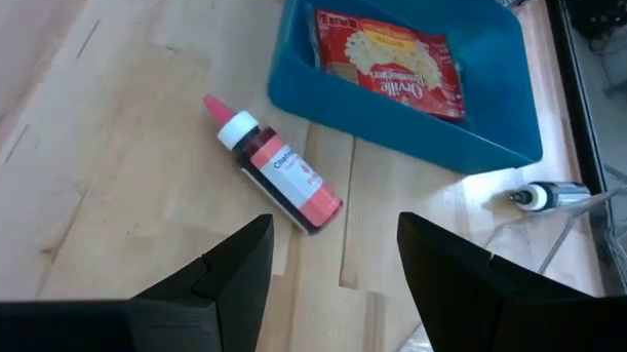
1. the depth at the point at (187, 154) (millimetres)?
227 millimetres or so.
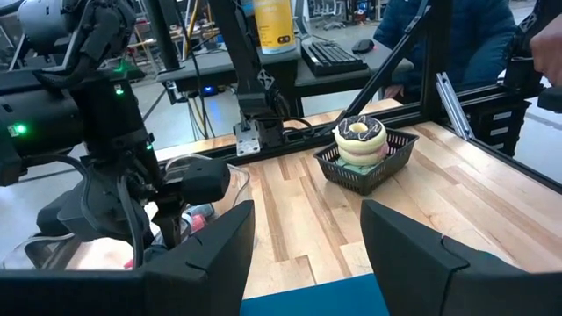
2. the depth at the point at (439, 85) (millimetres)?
590 millimetres or so.
